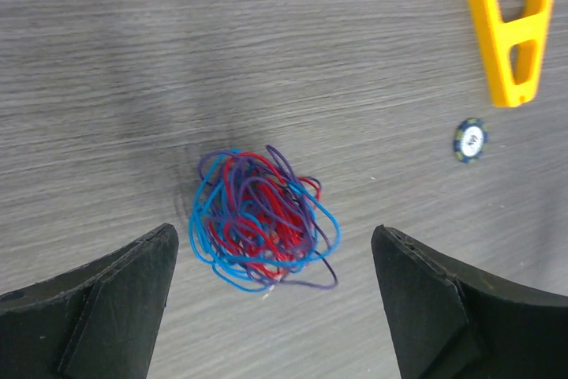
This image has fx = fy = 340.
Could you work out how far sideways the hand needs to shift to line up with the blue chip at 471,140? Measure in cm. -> For the blue chip at 471,140: 16.8 cm right.
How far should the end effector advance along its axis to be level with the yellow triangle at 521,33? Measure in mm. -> Looks like 196 mm.
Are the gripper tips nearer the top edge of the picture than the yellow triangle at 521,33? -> No.
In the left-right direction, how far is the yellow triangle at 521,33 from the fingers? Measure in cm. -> 19.9 cm right, roughly.
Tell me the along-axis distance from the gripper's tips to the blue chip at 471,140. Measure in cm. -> Approximately 14.6 cm.
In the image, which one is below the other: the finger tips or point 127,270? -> Point 127,270 appears below the finger tips in the image.
